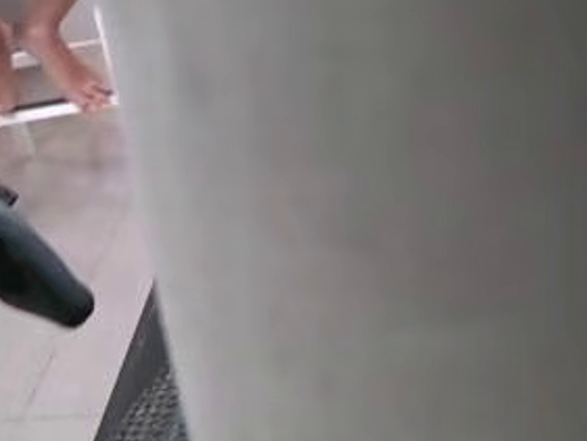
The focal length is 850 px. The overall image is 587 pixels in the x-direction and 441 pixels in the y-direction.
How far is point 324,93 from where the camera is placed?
0.05m

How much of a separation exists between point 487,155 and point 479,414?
18mm

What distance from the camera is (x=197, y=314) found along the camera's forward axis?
6.1 cm

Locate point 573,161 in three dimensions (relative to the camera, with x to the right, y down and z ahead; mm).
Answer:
(15, -3, 45)

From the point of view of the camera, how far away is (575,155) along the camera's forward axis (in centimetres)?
4.5

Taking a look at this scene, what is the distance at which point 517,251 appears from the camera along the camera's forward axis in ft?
0.16

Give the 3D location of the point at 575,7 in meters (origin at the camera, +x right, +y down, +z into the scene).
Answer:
(0.014, -0.011, 0.041)

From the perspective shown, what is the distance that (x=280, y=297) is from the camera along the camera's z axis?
55 mm

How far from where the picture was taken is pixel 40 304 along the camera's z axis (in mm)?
275

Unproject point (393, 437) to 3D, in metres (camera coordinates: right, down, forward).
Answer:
(0.007, 0.015, 0.057)

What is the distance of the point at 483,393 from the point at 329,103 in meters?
0.02

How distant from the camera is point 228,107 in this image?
5.0cm

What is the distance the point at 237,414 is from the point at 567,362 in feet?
0.08

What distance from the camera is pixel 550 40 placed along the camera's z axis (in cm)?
4.2

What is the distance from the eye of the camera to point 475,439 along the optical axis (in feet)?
0.18
